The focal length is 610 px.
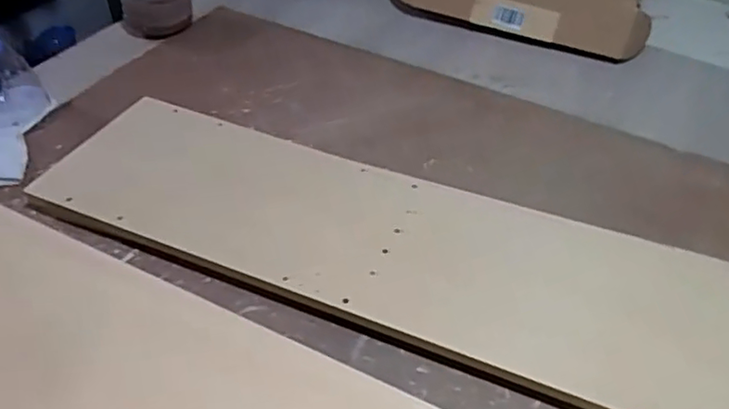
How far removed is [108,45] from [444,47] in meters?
0.562

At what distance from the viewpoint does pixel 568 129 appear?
0.817 m

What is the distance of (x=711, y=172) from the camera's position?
772mm

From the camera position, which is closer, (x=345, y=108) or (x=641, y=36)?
(x=345, y=108)

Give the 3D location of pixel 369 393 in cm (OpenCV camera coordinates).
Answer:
(0.5, 13.6, 43.7)

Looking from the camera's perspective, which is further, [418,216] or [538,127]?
[538,127]

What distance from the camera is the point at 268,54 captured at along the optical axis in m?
1.015

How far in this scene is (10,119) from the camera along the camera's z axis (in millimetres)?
848

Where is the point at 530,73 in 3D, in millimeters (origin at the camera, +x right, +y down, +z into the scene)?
(275, -214, 987)

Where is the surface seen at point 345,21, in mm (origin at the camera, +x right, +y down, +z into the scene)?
(-29, -309, 1050)

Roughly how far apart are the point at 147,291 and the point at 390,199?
0.296 meters

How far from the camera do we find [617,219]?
0.716m

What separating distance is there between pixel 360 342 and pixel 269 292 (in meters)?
0.103

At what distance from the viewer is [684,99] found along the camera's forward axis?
94.2 centimetres

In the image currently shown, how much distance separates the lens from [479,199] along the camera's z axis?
2.327ft

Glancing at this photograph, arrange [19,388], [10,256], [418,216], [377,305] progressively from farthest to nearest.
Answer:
[418,216]
[377,305]
[10,256]
[19,388]

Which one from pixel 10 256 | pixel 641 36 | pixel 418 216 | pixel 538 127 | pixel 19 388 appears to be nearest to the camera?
pixel 19 388

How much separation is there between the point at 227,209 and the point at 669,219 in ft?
1.690

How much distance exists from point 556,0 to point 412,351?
707mm

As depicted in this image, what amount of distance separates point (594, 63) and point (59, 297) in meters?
0.848

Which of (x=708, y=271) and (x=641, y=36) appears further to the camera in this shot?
(x=641, y=36)

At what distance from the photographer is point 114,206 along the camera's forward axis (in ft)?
2.262

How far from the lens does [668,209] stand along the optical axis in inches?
28.29
